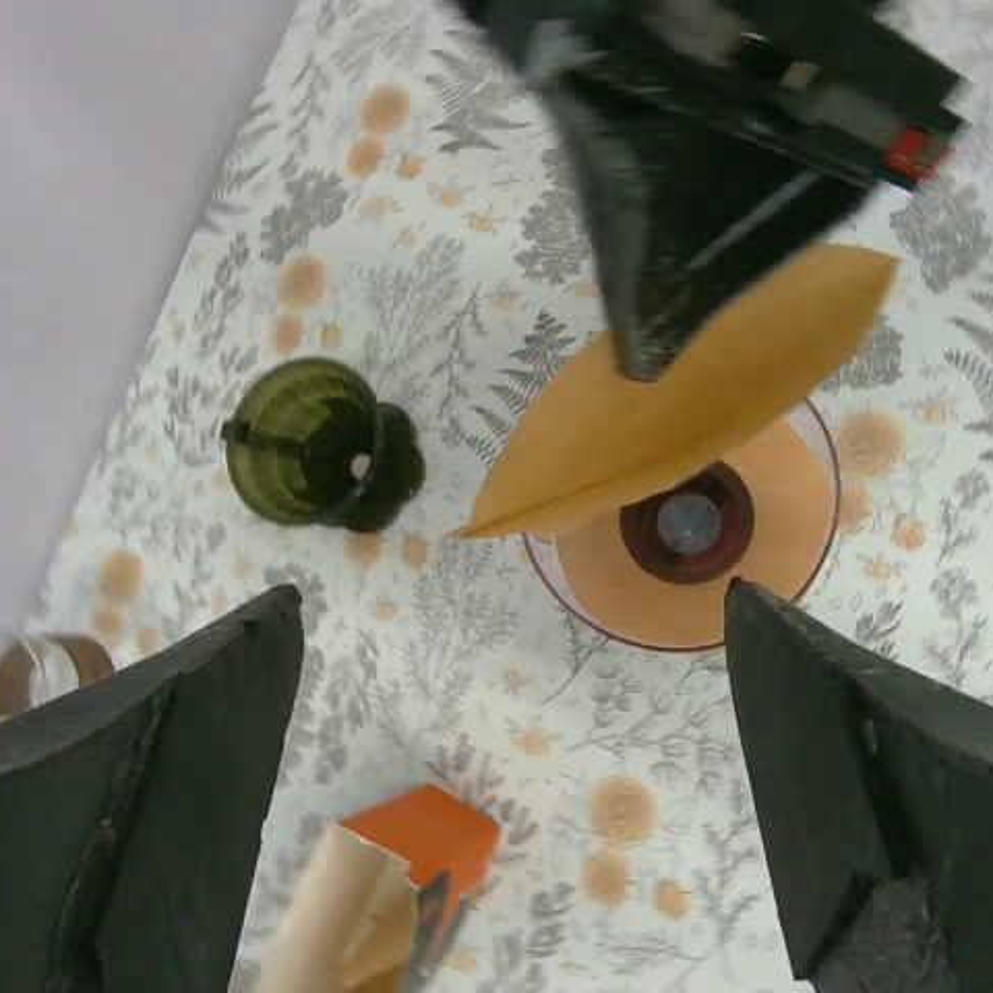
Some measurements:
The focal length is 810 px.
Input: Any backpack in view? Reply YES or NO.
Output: NO.
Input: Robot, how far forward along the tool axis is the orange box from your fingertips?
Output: 4.2 cm.
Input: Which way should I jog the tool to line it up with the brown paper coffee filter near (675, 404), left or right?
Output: Right.
